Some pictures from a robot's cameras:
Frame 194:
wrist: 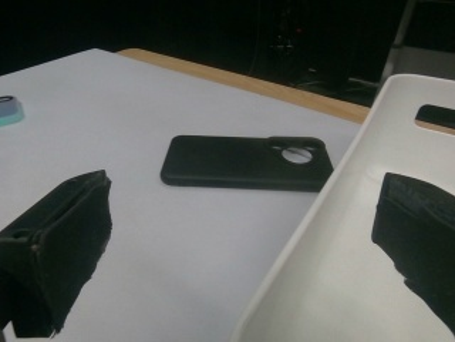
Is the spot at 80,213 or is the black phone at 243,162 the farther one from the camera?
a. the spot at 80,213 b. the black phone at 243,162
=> b
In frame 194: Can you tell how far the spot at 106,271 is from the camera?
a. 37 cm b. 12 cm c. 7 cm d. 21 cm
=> d
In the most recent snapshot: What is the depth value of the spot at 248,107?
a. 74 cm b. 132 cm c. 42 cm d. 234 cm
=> c
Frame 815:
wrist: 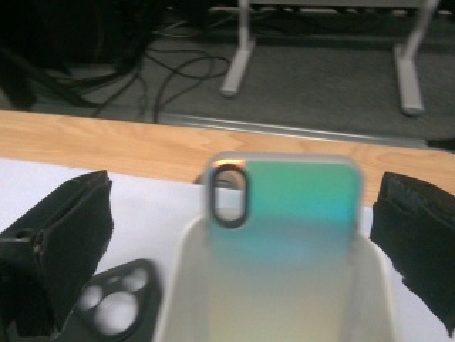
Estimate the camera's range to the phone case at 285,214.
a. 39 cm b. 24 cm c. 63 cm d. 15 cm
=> d
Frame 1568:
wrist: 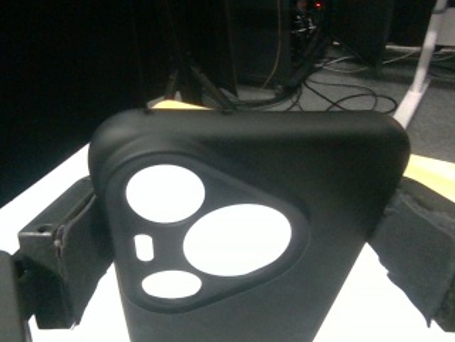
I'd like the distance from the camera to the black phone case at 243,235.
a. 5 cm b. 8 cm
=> b
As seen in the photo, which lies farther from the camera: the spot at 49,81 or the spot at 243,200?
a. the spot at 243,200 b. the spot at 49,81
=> b
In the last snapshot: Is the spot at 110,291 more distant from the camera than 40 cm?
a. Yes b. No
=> b
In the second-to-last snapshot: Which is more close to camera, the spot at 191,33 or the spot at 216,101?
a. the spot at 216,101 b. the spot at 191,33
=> a
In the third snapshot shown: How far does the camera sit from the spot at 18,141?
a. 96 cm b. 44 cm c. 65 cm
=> a
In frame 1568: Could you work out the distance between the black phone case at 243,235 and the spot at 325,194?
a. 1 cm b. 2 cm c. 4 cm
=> b
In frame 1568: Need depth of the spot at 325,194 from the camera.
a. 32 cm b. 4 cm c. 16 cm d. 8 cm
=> d
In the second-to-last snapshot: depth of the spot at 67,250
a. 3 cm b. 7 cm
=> b
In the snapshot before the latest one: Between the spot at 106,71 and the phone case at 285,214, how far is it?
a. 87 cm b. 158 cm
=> b
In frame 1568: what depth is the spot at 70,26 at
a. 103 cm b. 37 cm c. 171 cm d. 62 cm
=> a
